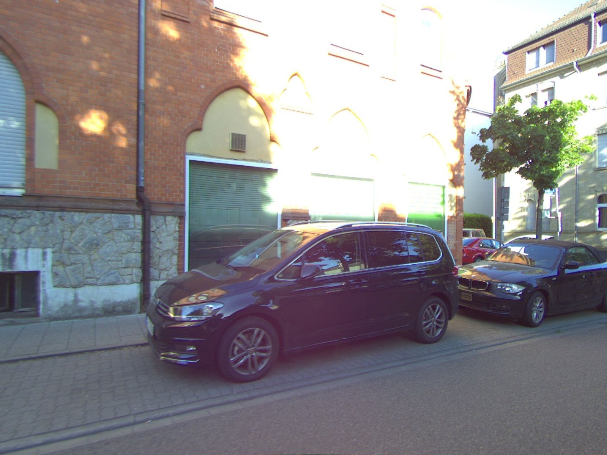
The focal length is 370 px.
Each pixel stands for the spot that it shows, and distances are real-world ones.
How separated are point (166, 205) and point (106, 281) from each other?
162 cm

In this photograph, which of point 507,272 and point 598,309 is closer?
point 507,272

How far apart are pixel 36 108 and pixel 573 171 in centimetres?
2729

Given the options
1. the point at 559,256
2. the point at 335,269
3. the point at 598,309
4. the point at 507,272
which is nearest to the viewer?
the point at 335,269

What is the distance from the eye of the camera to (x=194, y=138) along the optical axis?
734cm

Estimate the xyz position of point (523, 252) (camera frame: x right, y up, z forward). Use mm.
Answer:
(4961, -544, 8268)

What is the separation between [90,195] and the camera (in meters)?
6.18

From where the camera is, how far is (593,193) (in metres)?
22.3

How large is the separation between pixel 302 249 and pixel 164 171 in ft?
12.6

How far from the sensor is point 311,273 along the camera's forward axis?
424cm

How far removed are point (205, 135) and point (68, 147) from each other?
2.32 metres

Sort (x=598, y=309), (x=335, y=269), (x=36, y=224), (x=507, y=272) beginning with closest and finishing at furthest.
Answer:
(x=335, y=269) < (x=36, y=224) < (x=507, y=272) < (x=598, y=309)

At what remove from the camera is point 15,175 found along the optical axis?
5.93 m

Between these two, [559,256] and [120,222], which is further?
[559,256]

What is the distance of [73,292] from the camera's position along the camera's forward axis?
239 inches

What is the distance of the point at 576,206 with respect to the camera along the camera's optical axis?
2283 cm

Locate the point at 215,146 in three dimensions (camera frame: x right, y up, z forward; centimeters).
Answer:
(-175, 156, 750)

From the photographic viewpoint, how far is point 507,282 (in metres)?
6.38

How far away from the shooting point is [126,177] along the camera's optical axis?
646cm

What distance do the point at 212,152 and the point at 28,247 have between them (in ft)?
11.1

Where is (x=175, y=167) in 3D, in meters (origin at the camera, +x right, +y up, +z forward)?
(-2.40, 1.08, 7.09)

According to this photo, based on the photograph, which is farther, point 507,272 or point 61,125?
point 507,272

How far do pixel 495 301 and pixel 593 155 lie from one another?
22.3 m
